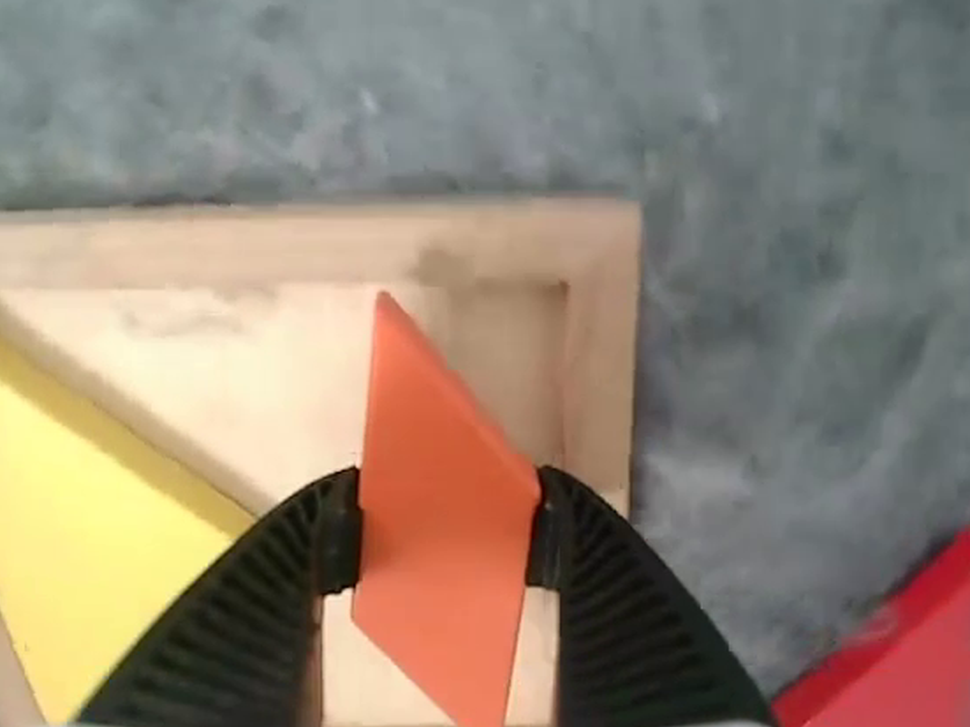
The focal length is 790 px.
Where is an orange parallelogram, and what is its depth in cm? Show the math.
Position in the image: (433, 423)
Edges: (364, 519), (530, 533)
Size in pixels = sqrt((530 - 364)^2 + (533 - 519)^2) = 167 px
Real size: about 2.5 cm
Depth = focal length * real size / size in pixels = 790 * 2.5 / 167 = 11.8 cm
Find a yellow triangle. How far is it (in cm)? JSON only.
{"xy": [71, 511], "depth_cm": 13.2}
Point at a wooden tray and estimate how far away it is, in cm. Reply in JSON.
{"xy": [604, 405], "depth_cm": 12.5}
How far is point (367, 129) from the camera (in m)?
0.115
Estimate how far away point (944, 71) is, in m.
0.111
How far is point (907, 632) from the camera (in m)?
0.141
